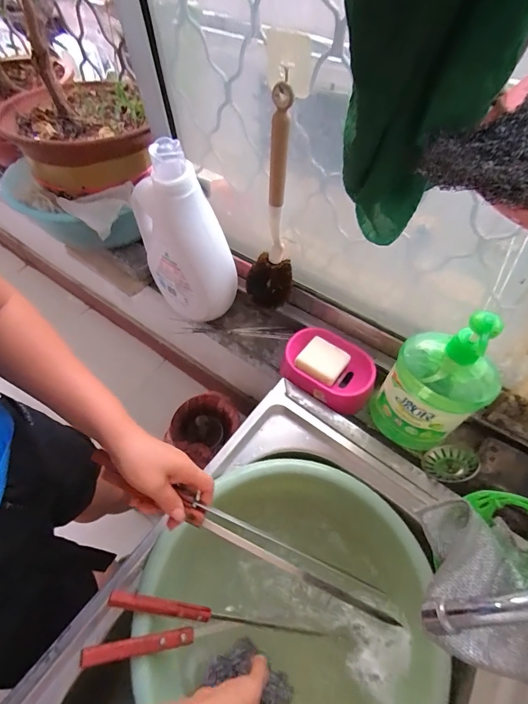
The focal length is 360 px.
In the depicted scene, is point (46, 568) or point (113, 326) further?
point (113, 326)

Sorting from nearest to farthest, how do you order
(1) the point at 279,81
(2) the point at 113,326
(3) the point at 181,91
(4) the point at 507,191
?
(4) the point at 507,191 < (1) the point at 279,81 < (3) the point at 181,91 < (2) the point at 113,326

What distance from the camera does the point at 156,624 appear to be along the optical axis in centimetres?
45.3

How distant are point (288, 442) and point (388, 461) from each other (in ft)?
0.495

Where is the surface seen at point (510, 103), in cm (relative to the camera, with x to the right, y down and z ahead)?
(18.4, -18.6, 27.9)

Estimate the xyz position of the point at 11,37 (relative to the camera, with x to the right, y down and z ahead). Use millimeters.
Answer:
(-631, -786, 891)

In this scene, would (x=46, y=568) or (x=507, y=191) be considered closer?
(x=507, y=191)

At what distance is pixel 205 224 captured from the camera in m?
0.559

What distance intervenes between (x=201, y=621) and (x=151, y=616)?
0.063 m

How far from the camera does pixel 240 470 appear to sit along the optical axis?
533 mm

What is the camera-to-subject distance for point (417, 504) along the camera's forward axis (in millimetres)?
512

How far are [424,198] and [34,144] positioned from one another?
2.205 ft

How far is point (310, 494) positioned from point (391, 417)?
171 millimetres

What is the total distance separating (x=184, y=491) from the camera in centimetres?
42.1

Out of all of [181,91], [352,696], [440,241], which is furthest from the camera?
[181,91]

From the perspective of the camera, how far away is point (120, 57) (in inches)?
29.32

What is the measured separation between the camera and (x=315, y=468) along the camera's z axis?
0.548 metres

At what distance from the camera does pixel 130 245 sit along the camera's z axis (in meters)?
0.767

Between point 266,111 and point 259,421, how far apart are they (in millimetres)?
517

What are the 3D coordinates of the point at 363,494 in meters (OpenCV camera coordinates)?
(0.145, 0.210, 0.536)

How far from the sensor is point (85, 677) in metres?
0.444

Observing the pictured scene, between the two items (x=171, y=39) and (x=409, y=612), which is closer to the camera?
(x=409, y=612)

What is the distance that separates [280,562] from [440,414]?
10.77 inches
